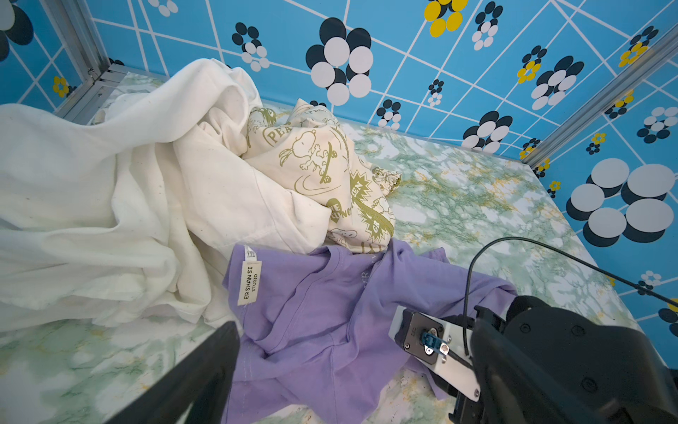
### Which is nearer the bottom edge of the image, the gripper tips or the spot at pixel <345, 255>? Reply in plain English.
The gripper tips are nearer the bottom of the image than the spot at pixel <345, 255>.

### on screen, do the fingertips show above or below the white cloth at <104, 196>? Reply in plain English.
The fingertips appear below the white cloth at <104, 196> in the image.

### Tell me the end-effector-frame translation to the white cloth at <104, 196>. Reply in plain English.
Should be 194 millimeters to the left, 5 millimeters up and 109 millimeters forward.

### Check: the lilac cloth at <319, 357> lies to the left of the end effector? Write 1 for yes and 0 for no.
1

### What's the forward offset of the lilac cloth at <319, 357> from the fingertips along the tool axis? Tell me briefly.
Around 99 millimeters forward.

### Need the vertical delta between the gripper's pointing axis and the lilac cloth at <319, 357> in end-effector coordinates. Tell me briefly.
Target offset 174 millimeters down.

